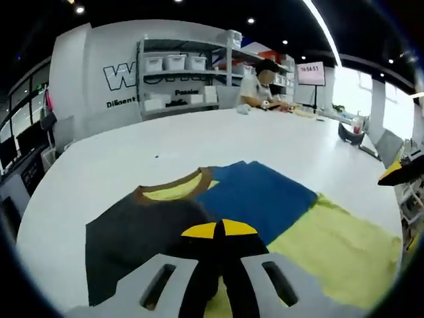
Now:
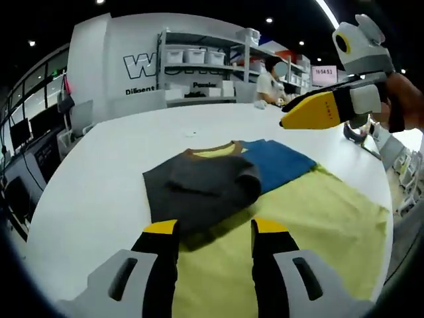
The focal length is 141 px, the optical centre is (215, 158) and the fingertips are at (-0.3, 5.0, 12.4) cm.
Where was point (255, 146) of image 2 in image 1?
[231, 173]
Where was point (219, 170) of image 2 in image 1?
[170, 225]
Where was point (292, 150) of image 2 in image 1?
[283, 176]
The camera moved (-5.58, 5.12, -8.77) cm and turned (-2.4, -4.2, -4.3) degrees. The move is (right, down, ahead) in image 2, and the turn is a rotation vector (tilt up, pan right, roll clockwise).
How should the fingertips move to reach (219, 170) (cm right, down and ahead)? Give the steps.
In image 1: (170, 225)
Lens distortion: too large to triangulate
Estimated depth ~ 23.4 cm
Right of the camera = (x - centre x) * depth / focal length = (219 - 215) * 23.4 / 141 = 0.7 cm
Down from the camera = (y - centre y) * depth / focal length = (170 - 158) * 23.4 / 141 = 2.0 cm
Offset = (right, down, depth) - fingertips = (0.7, 2.0, 23.4) - (-0.3, 5.0, 12.4) = (1.0, -3.0, 11.0) cm
Between the fingers? no
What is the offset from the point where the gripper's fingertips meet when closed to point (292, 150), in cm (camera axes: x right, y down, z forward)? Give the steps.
In image 1: (283, 176)
Lens distortion: too large to triangulate
Estimated depth ~ 30.3 cm
Right of the camera ~ 18.7 cm
Down from the camera ~ -2.1 cm
Offset = (right, down, depth) - fingertips = (18.7, -2.1, 30.3) - (-0.3, 5.0, 12.4) = (19.0, -7.1, 17.9) cm
Between the fingers? no
